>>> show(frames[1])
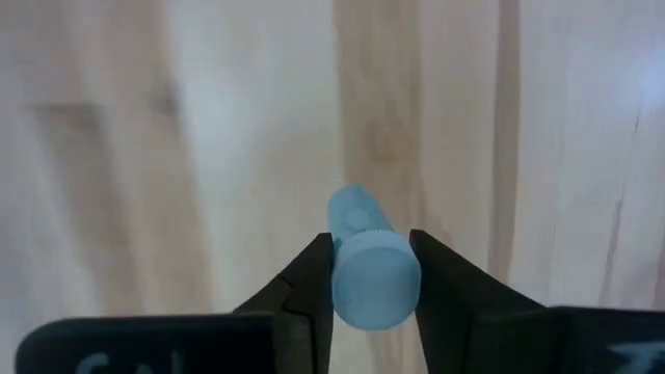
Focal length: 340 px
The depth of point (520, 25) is 0.188 m.
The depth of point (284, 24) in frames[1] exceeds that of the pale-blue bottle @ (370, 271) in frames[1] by 0.096 m.
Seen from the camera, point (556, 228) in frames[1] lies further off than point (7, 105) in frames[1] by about 0.036 m.
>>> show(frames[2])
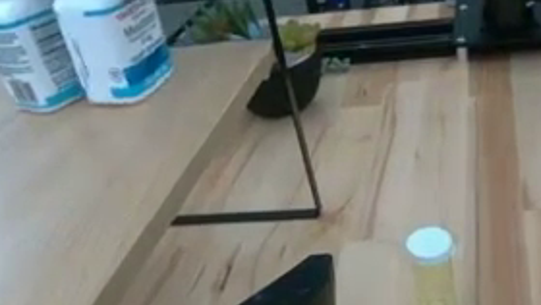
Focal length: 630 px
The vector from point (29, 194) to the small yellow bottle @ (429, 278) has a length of 0.205 m.
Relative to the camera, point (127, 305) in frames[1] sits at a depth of 0.215 m.
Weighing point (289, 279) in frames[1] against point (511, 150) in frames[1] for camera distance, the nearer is point (289, 279) in frames[1].
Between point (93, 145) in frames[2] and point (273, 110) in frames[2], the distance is 0.336 m.
